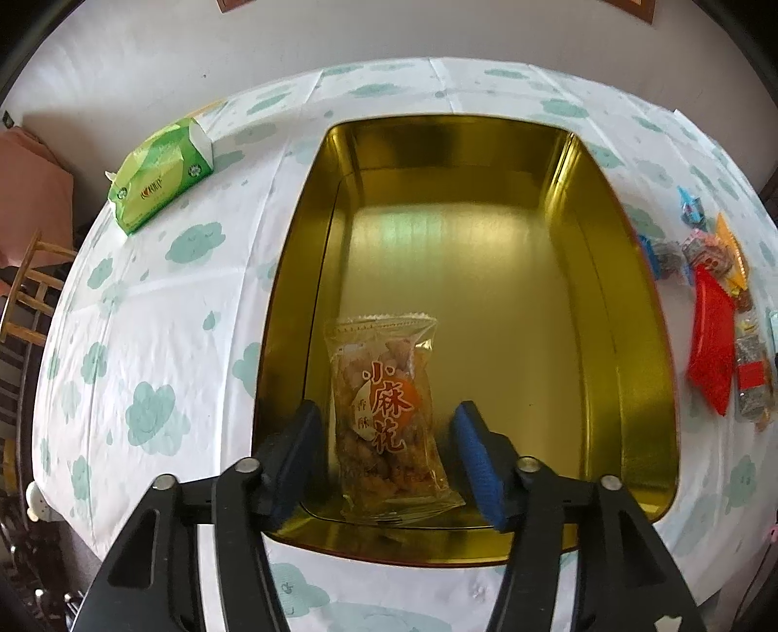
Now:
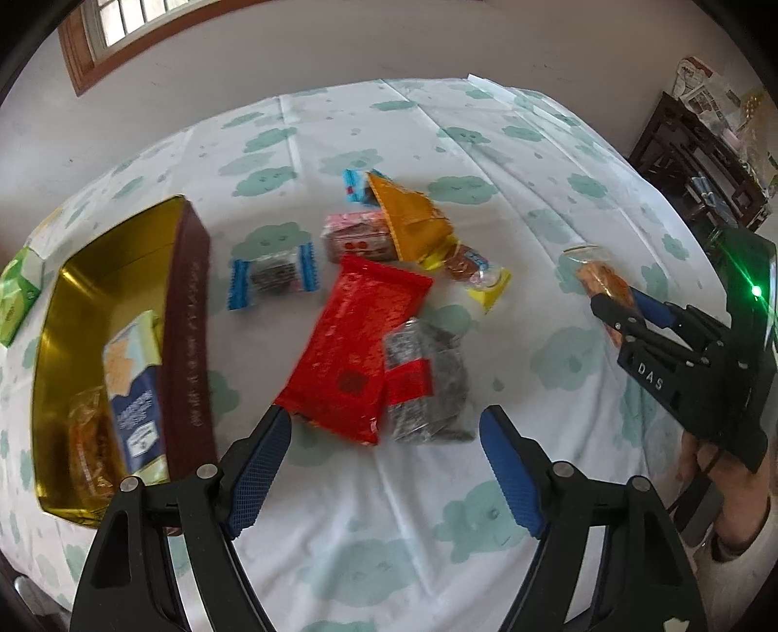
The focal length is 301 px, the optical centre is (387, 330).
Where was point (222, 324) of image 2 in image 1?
hidden
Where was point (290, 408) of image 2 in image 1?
[697, 382]
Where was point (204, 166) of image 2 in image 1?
[502, 105]
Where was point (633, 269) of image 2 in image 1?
out of view
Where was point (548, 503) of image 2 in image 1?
on the gripper
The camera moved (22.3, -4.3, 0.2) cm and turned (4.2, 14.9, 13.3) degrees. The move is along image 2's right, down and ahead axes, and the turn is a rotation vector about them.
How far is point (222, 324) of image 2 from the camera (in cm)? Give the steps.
Same point in image 1: hidden, so can't triangulate
Estimated depth ≈ 18.6 cm
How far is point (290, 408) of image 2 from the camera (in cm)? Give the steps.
Same point in image 1: (697, 382)
Lens distortion: too large to triangulate
Estimated depth ≈ 15.6 cm
